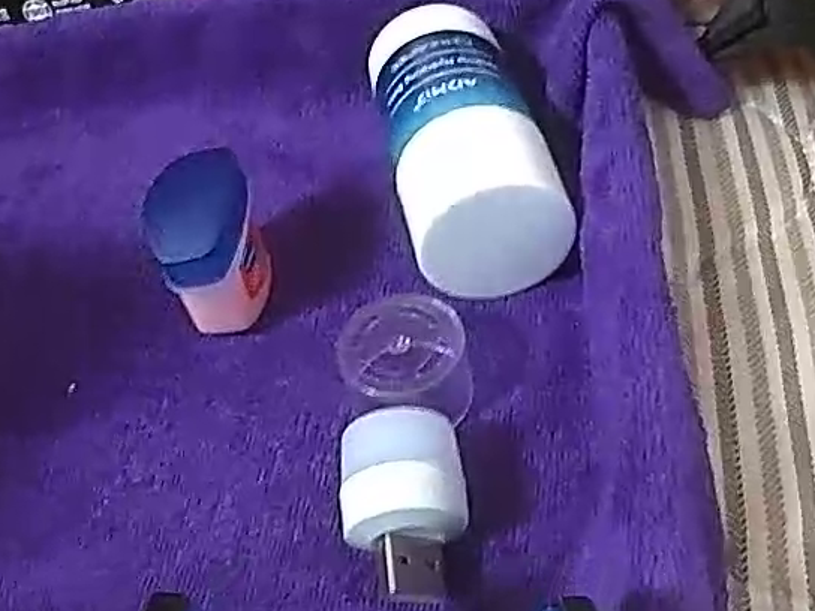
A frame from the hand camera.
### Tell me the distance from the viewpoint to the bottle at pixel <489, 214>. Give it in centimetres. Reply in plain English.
In this image, the depth of the bottle at pixel <489, 214> is roughly 19 cm.

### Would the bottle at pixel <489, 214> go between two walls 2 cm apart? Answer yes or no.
no

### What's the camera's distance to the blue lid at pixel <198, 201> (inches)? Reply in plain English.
From the lens, the blue lid at pixel <198, 201> is about 8 in away.

